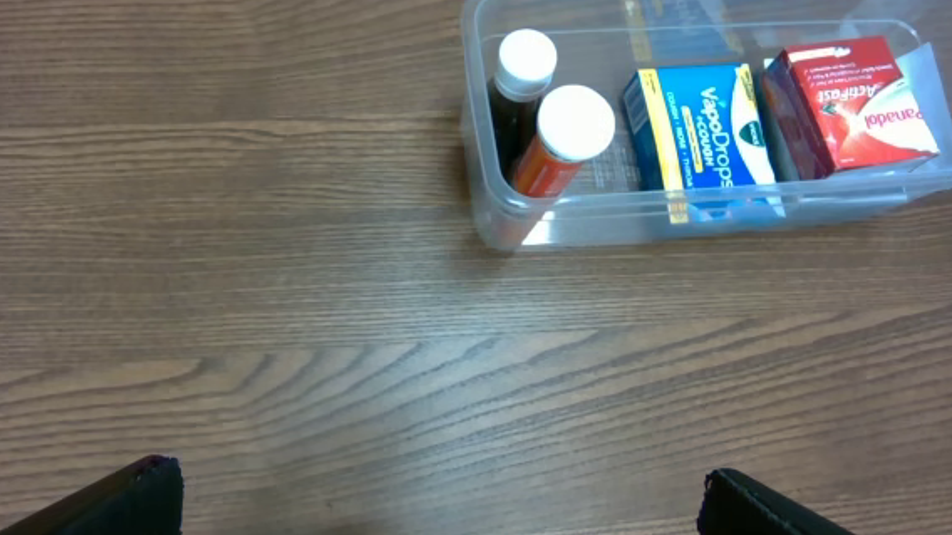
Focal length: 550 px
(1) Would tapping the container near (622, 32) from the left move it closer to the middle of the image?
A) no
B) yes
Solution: A
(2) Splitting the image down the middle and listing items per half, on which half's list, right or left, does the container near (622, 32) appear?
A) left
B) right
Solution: B
